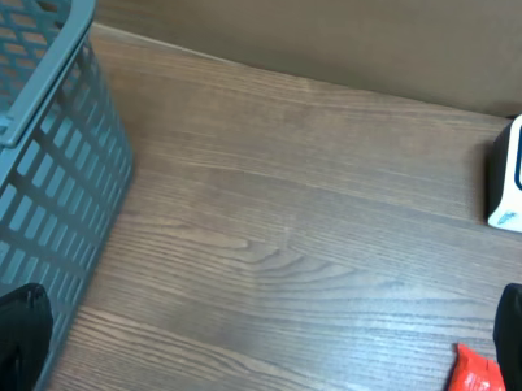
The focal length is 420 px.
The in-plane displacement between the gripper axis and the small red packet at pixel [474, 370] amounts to 21.7 centimetres right and 31.9 centimetres down.
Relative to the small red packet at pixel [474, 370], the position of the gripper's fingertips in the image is higher.
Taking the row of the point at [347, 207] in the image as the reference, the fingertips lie below it.
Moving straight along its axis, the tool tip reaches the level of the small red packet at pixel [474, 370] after 22.4 centimetres.
